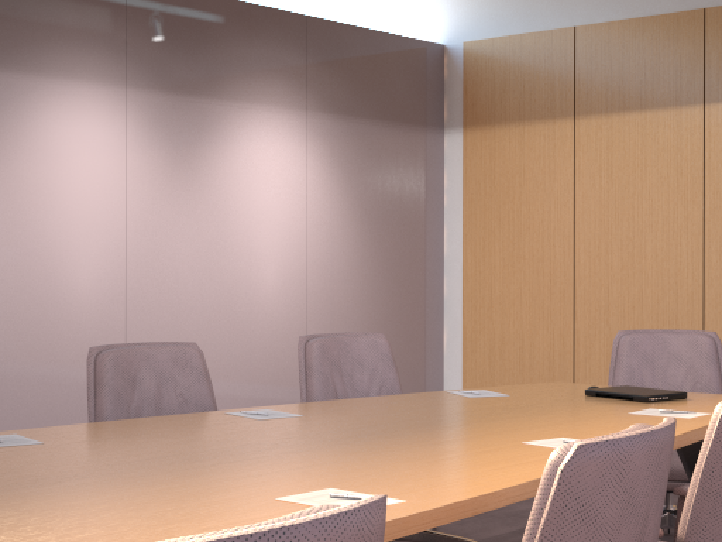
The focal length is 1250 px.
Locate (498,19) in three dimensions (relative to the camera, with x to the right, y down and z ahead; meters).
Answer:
(1.09, -1.99, 9.81)

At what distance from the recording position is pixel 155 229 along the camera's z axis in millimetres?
8111

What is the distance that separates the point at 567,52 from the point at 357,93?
1.62 metres

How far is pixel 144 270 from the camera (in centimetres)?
805

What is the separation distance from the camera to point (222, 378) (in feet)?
27.9

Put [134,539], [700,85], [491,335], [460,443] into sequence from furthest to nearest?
[491,335]
[700,85]
[460,443]
[134,539]

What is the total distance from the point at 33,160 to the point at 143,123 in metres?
0.82

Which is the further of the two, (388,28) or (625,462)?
(388,28)

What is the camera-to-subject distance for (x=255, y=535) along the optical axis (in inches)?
55.8

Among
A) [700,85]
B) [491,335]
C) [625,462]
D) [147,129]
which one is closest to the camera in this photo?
[625,462]

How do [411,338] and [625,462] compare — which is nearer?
[625,462]

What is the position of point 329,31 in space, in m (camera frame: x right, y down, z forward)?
(-0.23, -1.75, 9.23)

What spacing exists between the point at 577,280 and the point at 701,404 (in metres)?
4.92

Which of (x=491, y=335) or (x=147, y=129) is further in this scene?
(x=491, y=335)

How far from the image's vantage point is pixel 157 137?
26.6ft

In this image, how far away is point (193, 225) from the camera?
8338 mm

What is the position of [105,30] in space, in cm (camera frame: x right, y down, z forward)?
(-156, -147, 783)

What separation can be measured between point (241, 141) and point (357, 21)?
186 cm

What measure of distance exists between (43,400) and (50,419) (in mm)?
128

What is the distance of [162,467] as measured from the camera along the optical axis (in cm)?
313

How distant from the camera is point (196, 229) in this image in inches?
329

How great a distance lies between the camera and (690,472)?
451cm

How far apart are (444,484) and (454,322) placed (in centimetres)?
731
